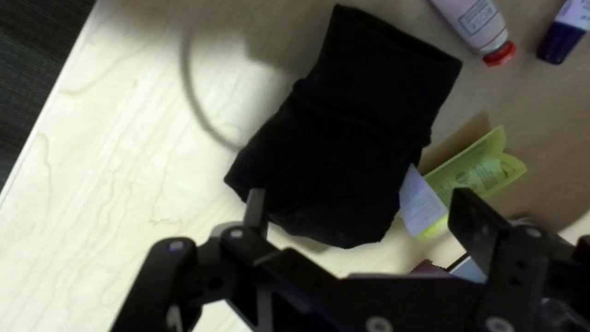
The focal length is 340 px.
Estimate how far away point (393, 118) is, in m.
0.174
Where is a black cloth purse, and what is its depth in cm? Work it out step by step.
Location: (345, 139)
Opposite edges: (291, 233), (394, 28)
Size in the image = √((394 − 291)² + (233 − 28)²) = 229 px
True size ≈ 12.9 cm
Distance = focal length × true size ÷ size in the image = 340 × 12.9 ÷ 229 = 19.2 cm
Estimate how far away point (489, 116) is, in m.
0.231
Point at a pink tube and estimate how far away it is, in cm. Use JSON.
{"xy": [475, 23], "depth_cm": 17.6}
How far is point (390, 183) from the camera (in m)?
0.187
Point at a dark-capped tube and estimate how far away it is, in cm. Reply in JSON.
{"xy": [569, 27], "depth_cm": 18.5}
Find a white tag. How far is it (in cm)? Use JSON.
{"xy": [420, 200], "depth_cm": 18.3}
